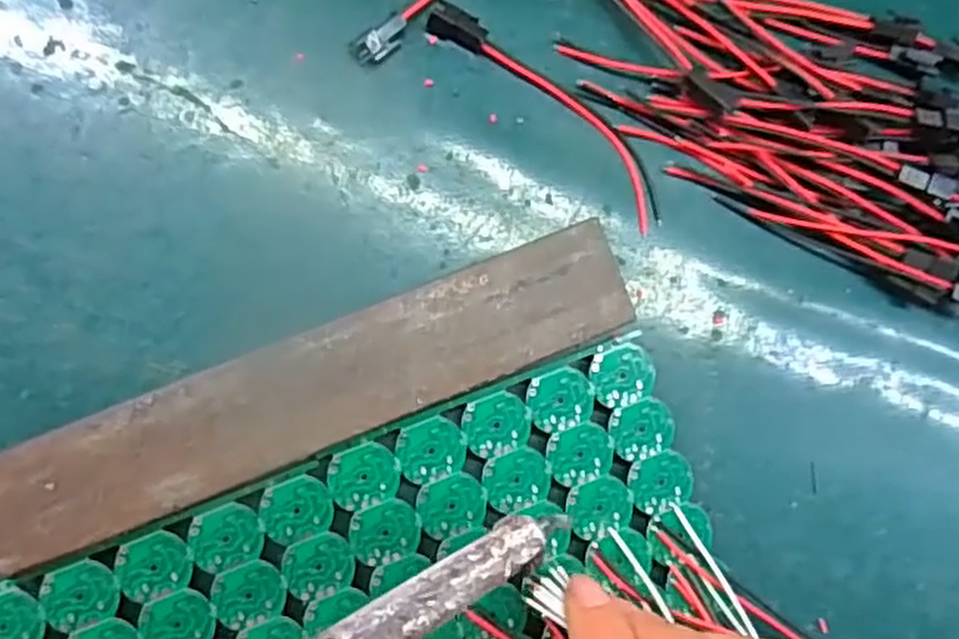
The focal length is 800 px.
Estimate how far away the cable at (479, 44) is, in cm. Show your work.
Edges: (433, 3), (655, 210)
Real span ≈ 9.7 cm
Span in pixels = √((655 - 433)² + (210 - 3)²) = 304 px
Distance = focal length · real span / span in pixels = 800 · 9.7 / 304 = 25.5 cm
